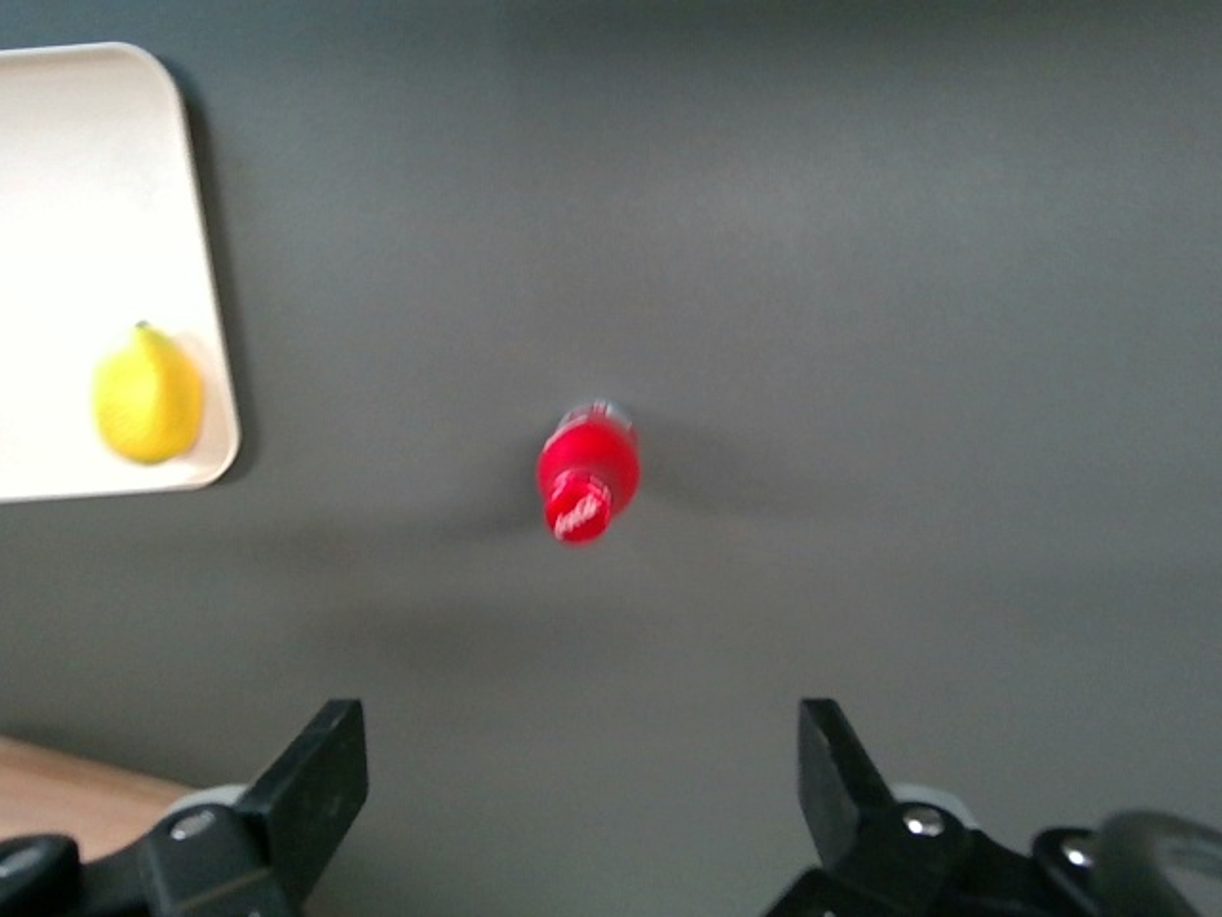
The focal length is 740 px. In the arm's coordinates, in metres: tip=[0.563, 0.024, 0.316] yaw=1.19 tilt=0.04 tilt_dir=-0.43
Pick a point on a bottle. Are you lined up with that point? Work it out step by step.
Bottle: pixel (587, 472)
Going straight down, the gripper lands at: (600, 514)
Offset right in the image ≈ -0.006 m
Offset up in the image ≈ 0.015 m
Image right, in the arm's axes = (cos(yaw), sin(yaw)) = (cos(1.19), sin(1.19)) = (0.372, 0.928)
Image up, in the arm's axes = (-sin(yaw), cos(yaw)) = (-0.928, 0.372)
Move = offset right · image right + offset up · image up = -0.006 · (0.372, 0.928) + 0.015 · (-0.928, 0.372) = (-0.016, 0.000) m
New position = tip + move = (0.563, 0.024) + (-0.016, 0.000) = (0.547, 0.024) m
Distance to move = √((-0.016)² + 0.000²) = 0.016 m
Lined up (within 0.02 m)? 0.016 < 0.02, so yes
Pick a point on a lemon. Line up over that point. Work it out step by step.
Lemon: pixel (146, 386)
Going straight down, the gripper lands at: (600, 514)
Offset right in the image ≈ -0.260 m
Offset up in the image ≈ 0.054 m
Image right, in the arm's axes = (cos(yaw), sin(yaw)) = (cos(1.19), sin(1.19)) = (0.372, 0.928)
Image up, in the arm's axes = (-sin(yaw), cos(yaw)) = (-0.928, 0.372)
Move = offset right · image right + offset up · image up = -0.260 · (0.372, 0.928) + 0.054 · (-0.928, 0.372) = (-0.147, -0.221) m
New position = tip + move = (0.563, 0.024) + (-0.147, -0.221) = (0.416, -0.197) m
Distance to move = √((-0.147)² + (-0.221)²) = 0.265 m
Lined up already (within 0.02 m)? 0.265 ≥ 0.02, so no
